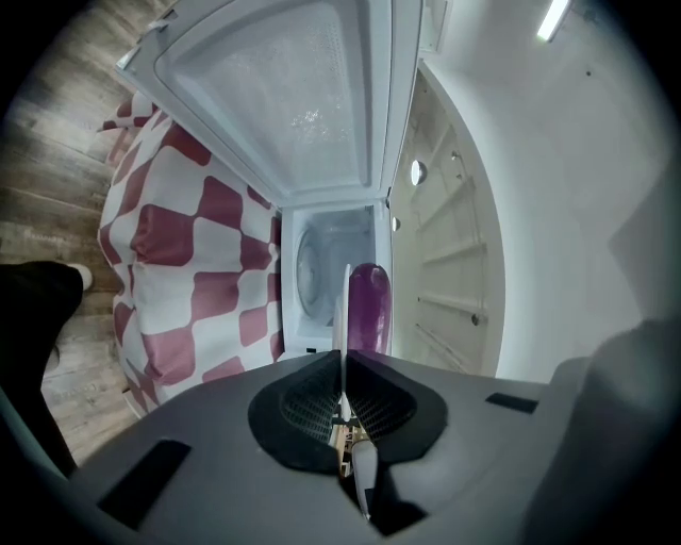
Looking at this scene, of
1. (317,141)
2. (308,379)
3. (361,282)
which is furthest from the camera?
(317,141)

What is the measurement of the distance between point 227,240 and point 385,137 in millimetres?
264

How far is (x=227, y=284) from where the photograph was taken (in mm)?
214

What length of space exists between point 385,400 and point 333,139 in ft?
0.862

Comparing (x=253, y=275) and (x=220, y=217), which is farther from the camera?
(x=253, y=275)

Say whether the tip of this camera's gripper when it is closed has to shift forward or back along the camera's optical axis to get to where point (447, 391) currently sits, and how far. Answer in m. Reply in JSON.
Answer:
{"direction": "back", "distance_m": 0.061}

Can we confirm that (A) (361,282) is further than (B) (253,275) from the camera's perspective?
No

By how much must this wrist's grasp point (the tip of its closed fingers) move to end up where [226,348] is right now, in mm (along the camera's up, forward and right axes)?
(-61, 88, -180)

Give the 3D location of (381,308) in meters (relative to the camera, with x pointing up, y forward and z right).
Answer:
(-0.033, 0.142, 0.037)

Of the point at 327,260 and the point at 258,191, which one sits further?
the point at 327,260

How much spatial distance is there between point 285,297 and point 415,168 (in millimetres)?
3744

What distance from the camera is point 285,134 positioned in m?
0.160

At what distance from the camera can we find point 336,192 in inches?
11.49

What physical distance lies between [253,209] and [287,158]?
0.126 m

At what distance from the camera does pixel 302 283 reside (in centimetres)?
40.6

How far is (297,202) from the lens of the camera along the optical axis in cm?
32.3

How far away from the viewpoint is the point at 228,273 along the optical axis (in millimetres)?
216

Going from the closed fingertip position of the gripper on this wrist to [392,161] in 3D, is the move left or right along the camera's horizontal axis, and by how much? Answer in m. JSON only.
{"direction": "right", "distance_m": 0.067}

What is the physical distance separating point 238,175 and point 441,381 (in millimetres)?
330

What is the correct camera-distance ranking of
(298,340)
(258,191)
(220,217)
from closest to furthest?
(220,217) → (258,191) → (298,340)

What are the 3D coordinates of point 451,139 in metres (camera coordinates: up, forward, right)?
(2.912, 2.520, 2.433)

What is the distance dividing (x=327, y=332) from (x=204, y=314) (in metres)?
0.258

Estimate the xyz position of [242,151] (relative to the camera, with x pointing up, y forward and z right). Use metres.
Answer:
(0.165, 0.169, -0.135)

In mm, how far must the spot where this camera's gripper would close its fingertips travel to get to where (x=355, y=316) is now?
35

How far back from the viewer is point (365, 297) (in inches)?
5.58

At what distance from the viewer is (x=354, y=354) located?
101mm

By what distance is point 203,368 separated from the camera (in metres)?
0.152
